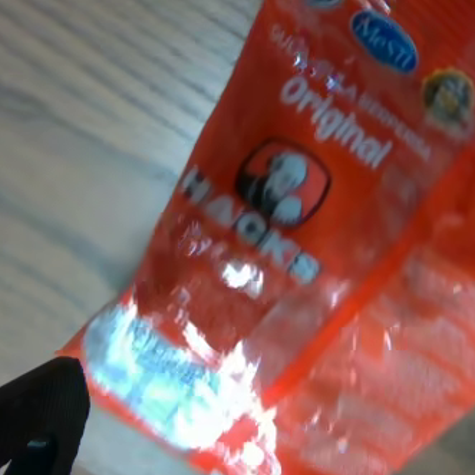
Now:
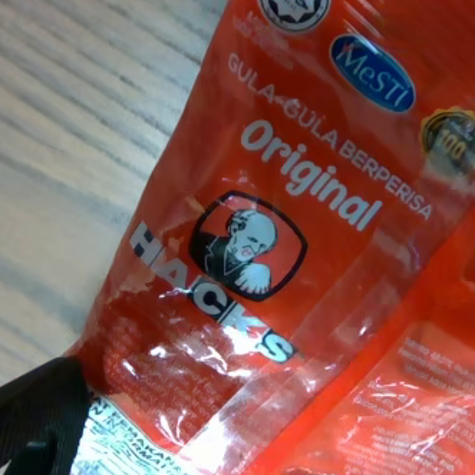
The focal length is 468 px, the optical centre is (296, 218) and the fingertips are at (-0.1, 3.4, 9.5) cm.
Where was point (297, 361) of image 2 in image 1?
[322, 279]
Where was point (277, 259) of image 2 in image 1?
[307, 192]
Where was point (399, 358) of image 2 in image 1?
[405, 277]
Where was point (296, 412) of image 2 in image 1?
[320, 324]
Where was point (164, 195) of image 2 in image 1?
[214, 143]
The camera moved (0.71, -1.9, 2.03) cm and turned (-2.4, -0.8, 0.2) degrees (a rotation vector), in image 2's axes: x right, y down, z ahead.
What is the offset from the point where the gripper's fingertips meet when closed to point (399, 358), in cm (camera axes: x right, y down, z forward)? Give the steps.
Same point in image 1: (405, 277)
Lens distortion: small
With the camera's turn undone = (405, 277) rotated by (2.4, 0.8, -0.2) degrees = (412, 257)
Parallax in y = 257 - 358 = -101 px
Pixels from centre = 257 - 218 = 39 px
Depth = (focal length * move down - pixels from centre * move ahead) / parallax = (468 * (-1.9) - 39 * 2.03) / (-101) = (-889.2 - 79.17) / (-101) = -968.37 / (-101) = 9.6 cm
Right of the camera = (x - centre x) * depth / focal length = (399 - 296) * 9.6 / 468 = 2.1 cm
Down from the camera = (y - centre y) * depth / focal length = (358 - 218) * 9.6 / 468 = 2.9 cm
Offset = (right, down, depth) - fingertips = (2.1, 2.9, 9.6) - (-0.1, 3.4, 9.5) = (2.2, -0.5, 0.1) cm
Between the fingers? maybe
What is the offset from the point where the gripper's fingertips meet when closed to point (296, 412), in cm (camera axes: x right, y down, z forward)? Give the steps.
Same point in image 1: (320, 324)
Lens distortion: small
With the camera's turn undone = (320, 324) rotated by (2.4, 0.8, -0.2) degrees = (327, 304)
Parallax in y = 304 - 412 = -108 px
Pixels from centre = 304 - 218 = 86 px
Depth = (focal length * move down - pixels from centre * move ahead) / parallax = (468 * (-1.9) - 86 * 2.03) / (-108) = (-889.2 - 174.58) / (-108) = -1063.78 / (-108) = 9.8 cm
Right of the camera = (x - centre x) * depth / focal length = (296 - 296) * 9.8 / 468 = 0.0 cm
Down from the camera = (y - centre y) * depth / focal length = (412 - 218) * 9.8 / 468 = 4.1 cm
Offset = (right, down, depth) - fingertips = (0.0, 4.1, 9.8) - (-0.1, 3.4, 9.5) = (0.1, 0.7, 0.3) cm
Between the fingers? yes
